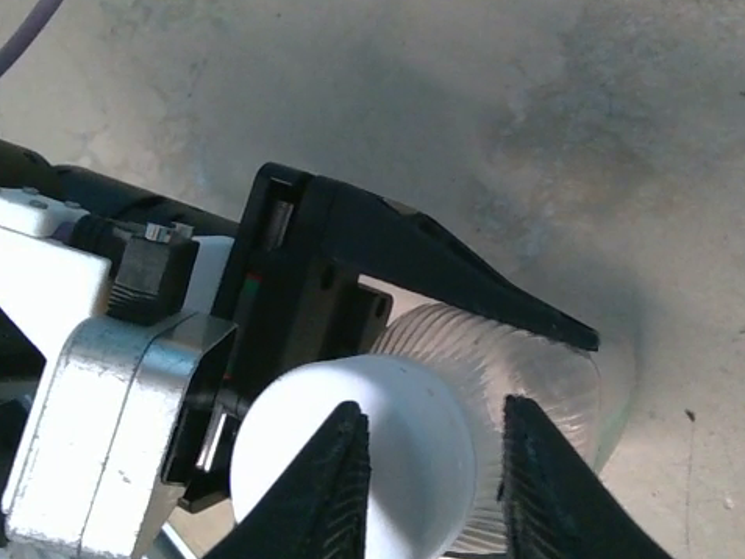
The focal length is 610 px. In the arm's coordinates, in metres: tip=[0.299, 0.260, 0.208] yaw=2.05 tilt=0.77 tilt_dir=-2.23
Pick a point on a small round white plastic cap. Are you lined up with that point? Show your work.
Small round white plastic cap: at (422, 487)
Going straight down, the gripper lands at: (459, 424)
Offset right in the image ~ -0.004 m
Offset up in the image ~ -0.010 m
Image right, in the arm's axes = (cos(yaw), sin(yaw)) = (cos(2.05), sin(2.05)) = (-0.461, 0.887)
Image up, in the arm's axes = (-sin(yaw), cos(yaw)) = (-0.887, -0.461)
Move = offset right * image right + offset up * image up = -0.004 * (-0.461, 0.887) + (-0.010) * (-0.887, -0.461) = (0.011, 0.001) m
Goal = tip + move = (0.299, 0.260) + (0.011, 0.001) = (0.310, 0.261) m
Distance to move = sqrt(0.011**2 + 0.001**2) = 0.011 m
Lined up (within 0.02 m)? 0.011 < 0.02, so yes
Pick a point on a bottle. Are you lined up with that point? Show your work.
Bottle: at (433, 383)
Going straight down, the gripper lands at: (459, 424)
Offset right in the image ~ -0.008 m
Offset up in the image ~ 0.005 m
Image right, in the arm's axes = (cos(yaw), sin(yaw)) = (cos(2.05), sin(2.05)) = (-0.461, 0.887)
Image up, in the arm's axes = (-sin(yaw), cos(yaw)) = (-0.887, -0.461)
Move = offset right * image right + offset up * image up = -0.008 * (-0.461, 0.887) + 0.005 * (-0.887, -0.461) = (-0.001, -0.009) m
Goal = tip + move = (0.299, 0.260) + (-0.001, -0.009) = (0.298, 0.251) m
Distance to move = sqrt((-0.001)**2 + (-0.009)**2) = 0.009 m
Lined up (within 0.02 m)? 0.009 < 0.02, so yes
